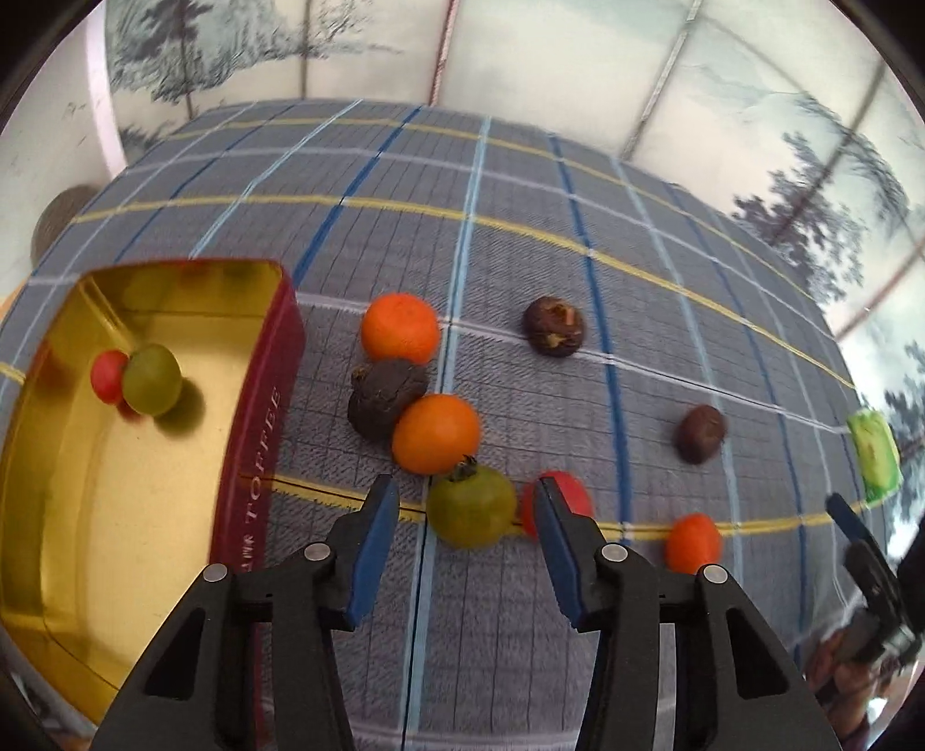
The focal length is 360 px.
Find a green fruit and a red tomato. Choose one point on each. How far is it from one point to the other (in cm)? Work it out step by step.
Green fruit: at (473, 504), depth ≈ 12.8 cm
Red tomato: at (576, 496), depth ≈ 14.5 cm
Gap in the image plane ≈ 4.5 cm
Depth gap = 14.5 - 12.8 = 1.7 cm
Distance = √(gap in the image plane² + depth gap²) = √(4.5² + 1.7²) = 4.8 cm
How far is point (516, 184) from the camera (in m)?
0.315
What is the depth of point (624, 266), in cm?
28.1
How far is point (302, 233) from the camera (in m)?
0.226
